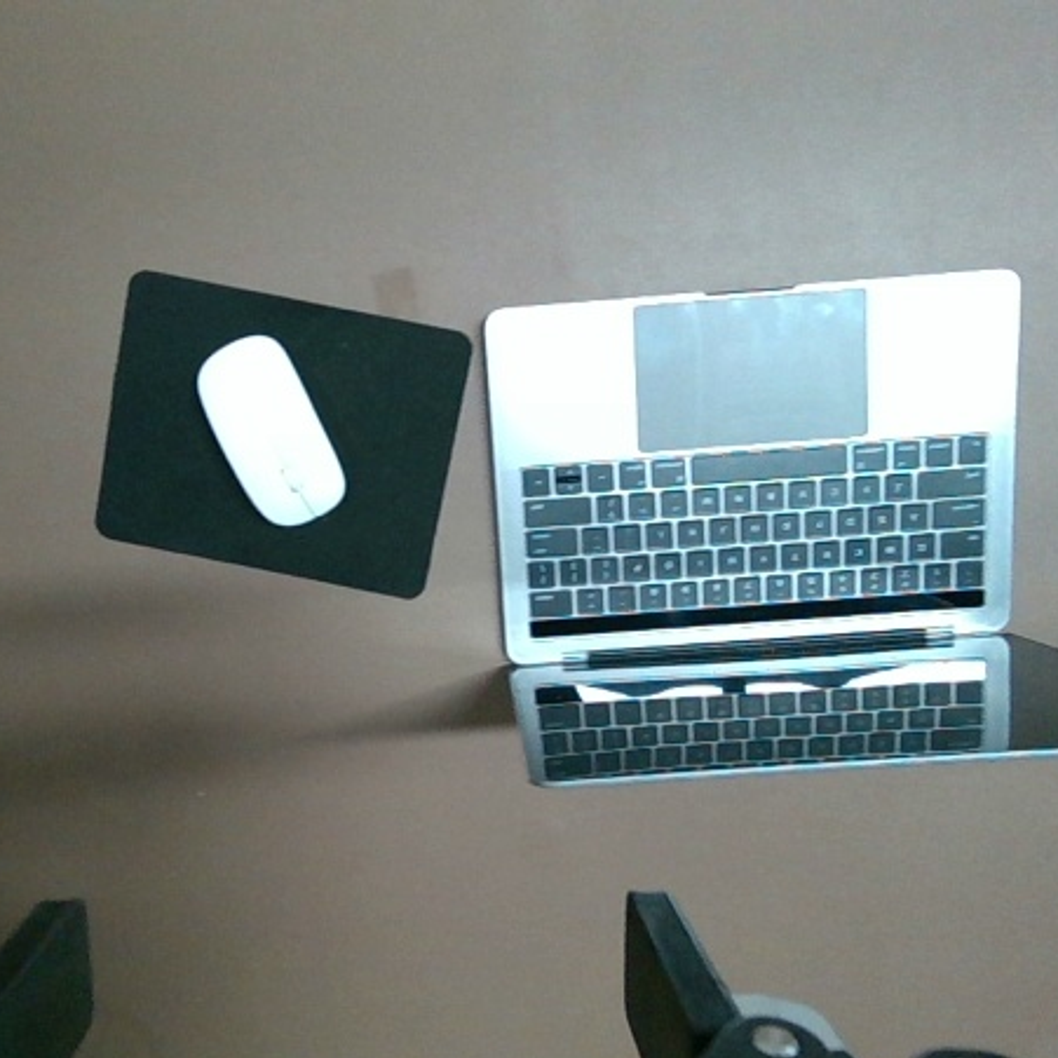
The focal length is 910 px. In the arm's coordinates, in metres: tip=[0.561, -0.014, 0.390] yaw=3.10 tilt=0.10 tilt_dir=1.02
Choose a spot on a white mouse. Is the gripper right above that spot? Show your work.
White mouse: at (268, 432)
Going straight down, the gripper lands at: (435, 560)
Gap right in the image ≈ -0.092 m
Gap up in the image ≈ 0.078 m
Image right, in the arm's axes = (cos(yaw), sin(yaw)) = (cos(3.10), sin(3.10)) = (-0.999, 0.042)
Image up, in the arm's axes = (-sin(yaw), cos(yaw)) = (-0.042, -0.999)
Move = gap right · image right + gap up · image up = -0.092 · (-0.999, 0.042) + 0.078 · (-0.042, -0.999) = (0.089, -0.082) m
Goal = tip + move = (0.561, -0.014) + (0.089, -0.082) = (0.650, -0.096) m
Distance to move = √(0.089² + (-0.082)²) = 0.121 m
Lined up (within 0.02 m)? 0.121 ≥ 0.02, so no
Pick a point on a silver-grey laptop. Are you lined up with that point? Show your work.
Silver-grey laptop: at (744, 475)
Going straight down, the gripper lands at: (435, 560)
Gap right in the image ≈ 0.182 m
Gap up in the image ≈ 0.049 m
Image right, in the arm's axes = (cos(yaw), sin(yaw)) = (cos(3.10), sin(3.10)) = (-0.999, 0.042)
Image up, in the arm's axes = (-sin(yaw), cos(yaw)) = (-0.042, -0.999)
Move = gap right · image right + gap up · image up = 0.182 · (-0.999, 0.042) + 0.049 · (-0.042, -0.999) = (-0.184, -0.041) m
Goal = tip + move = (0.561, -0.014) + (-0.184, -0.041) = (0.377, -0.055) m
Distance to move = √((-0.184)² + (-0.041)²) = 0.189 m
Lined up (within 0.02 m)? 0.189 ≥ 0.02, so no
